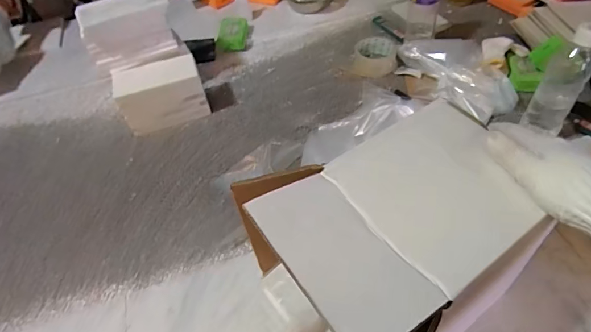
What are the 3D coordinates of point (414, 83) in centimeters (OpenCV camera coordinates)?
(25.5, -17.6, 79.2)

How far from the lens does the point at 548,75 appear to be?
589mm

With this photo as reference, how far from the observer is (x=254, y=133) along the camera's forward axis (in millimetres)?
758

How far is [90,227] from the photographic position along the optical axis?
2.176 feet

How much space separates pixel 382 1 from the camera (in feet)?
3.420

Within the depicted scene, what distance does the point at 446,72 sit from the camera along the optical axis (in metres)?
0.758

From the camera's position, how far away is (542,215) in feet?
0.989

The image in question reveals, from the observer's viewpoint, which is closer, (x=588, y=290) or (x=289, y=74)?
(x=588, y=290)

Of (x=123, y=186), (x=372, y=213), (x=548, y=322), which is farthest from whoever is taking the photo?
(x=123, y=186)

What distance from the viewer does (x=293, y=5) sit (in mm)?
1038

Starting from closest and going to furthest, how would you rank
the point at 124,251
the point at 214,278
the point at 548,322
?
the point at 548,322 < the point at 214,278 < the point at 124,251

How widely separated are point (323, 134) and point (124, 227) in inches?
14.51

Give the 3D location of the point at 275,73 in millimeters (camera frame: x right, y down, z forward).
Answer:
(-43, -213, 881)

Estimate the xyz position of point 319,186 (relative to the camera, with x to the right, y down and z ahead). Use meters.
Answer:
(0.023, 0.018, 0.345)

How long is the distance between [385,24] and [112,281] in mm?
808

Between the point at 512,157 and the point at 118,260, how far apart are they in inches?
22.29

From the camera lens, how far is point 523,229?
299mm

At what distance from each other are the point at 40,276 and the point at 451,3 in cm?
109.5

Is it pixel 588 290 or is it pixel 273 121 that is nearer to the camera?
pixel 588 290

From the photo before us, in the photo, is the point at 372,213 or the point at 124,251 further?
the point at 124,251

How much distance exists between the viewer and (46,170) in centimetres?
77.7

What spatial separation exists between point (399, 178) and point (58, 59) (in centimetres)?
98.1

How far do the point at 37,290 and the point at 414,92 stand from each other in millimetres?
730
